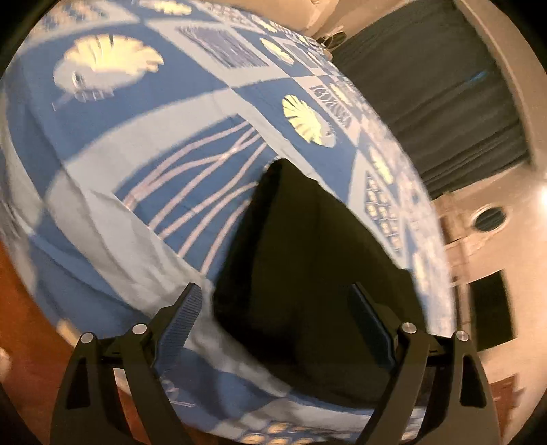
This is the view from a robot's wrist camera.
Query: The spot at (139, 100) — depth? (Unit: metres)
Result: Approx. 0.125 meters
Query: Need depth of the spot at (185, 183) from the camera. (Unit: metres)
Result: Approx. 0.131 meters
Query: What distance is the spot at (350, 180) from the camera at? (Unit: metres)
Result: Approx. 0.326 meters
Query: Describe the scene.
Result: A dark piece of cloth lies on a blue and white patterned fabric, with black gripper fingers close to it. A brown surface shows at the lower left, and the edges of the view are blurred and distorted.
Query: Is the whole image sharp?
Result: No, the edges are blurry
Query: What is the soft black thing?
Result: A piece of dark cloth
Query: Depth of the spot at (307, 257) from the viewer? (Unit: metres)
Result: Approx. 0.142 meters
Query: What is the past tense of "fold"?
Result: Folded
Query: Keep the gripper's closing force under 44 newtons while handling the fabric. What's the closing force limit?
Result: The closing force must stay under 44 newtons.
